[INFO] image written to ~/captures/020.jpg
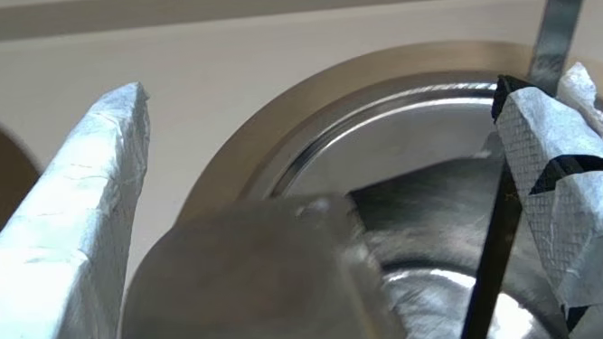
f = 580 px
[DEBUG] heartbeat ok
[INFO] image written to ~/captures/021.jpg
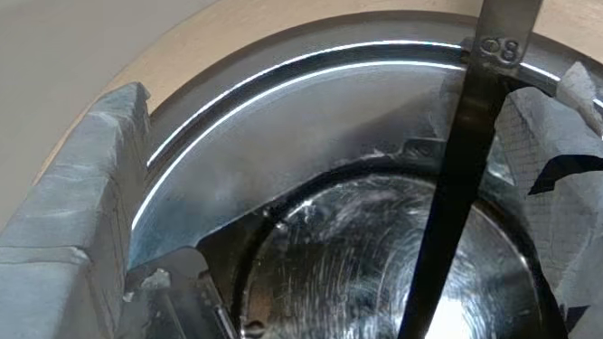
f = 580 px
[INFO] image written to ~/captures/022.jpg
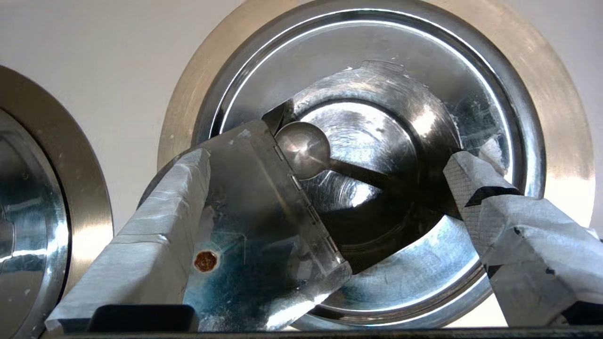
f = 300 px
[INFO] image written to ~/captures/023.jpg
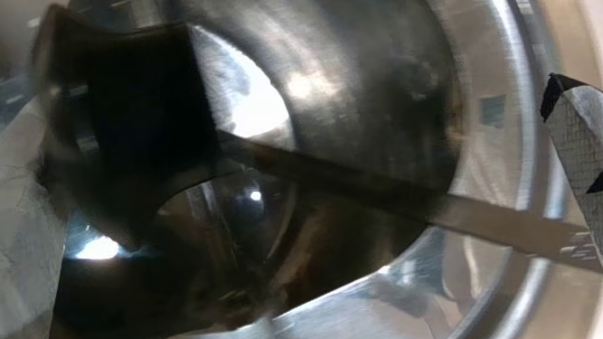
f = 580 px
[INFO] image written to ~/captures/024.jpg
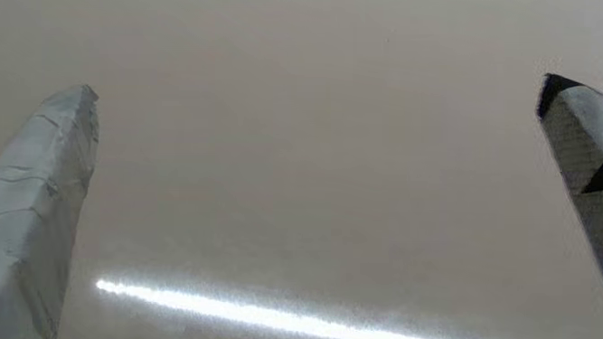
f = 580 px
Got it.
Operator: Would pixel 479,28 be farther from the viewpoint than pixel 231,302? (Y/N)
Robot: Y
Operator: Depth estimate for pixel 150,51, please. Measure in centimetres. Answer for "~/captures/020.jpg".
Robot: around 36.3 cm
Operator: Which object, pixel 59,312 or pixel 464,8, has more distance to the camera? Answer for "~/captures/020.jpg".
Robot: pixel 464,8
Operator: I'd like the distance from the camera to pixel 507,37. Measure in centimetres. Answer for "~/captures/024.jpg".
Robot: around 31.2 cm
